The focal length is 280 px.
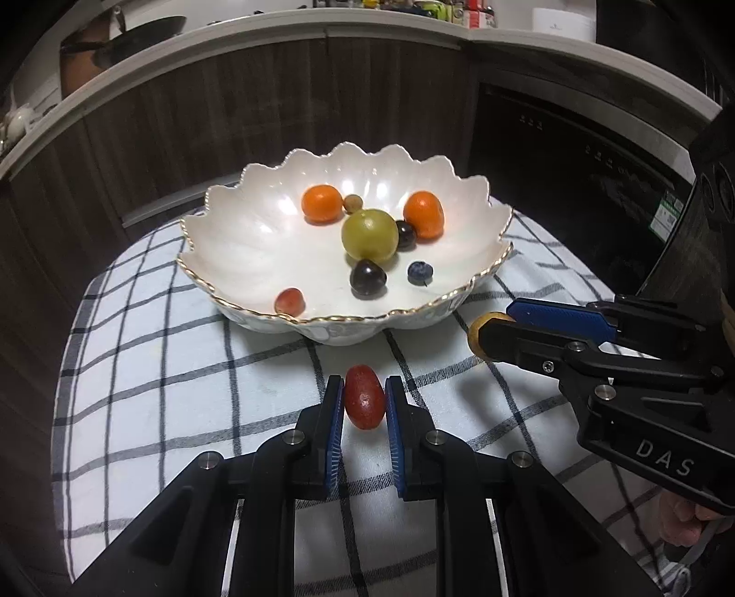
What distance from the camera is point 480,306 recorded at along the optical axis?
22.1 centimetres

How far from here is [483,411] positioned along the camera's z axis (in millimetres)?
164

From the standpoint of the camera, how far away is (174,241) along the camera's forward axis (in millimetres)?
296

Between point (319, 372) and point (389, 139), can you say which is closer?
point (319, 372)

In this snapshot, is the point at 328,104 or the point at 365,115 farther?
the point at 365,115

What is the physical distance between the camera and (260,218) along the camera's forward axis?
0.924 ft

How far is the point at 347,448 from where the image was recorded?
15.3cm

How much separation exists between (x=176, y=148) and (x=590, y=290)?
0.783 meters

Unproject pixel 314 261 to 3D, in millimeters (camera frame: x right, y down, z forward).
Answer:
(-46, -48, 255)

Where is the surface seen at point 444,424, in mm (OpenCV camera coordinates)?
(50, 69, 161)

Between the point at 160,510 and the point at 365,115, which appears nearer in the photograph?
the point at 160,510

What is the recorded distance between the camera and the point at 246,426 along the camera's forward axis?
0.160 meters

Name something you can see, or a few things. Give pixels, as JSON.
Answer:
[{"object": "green-and-white sticker", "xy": [668, 215]}]

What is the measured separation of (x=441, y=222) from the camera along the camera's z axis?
0.838ft

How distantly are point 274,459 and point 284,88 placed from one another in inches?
26.65

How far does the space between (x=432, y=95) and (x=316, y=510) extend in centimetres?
83.2

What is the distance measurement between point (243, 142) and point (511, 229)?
0.586 m

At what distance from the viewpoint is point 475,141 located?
0.643 metres
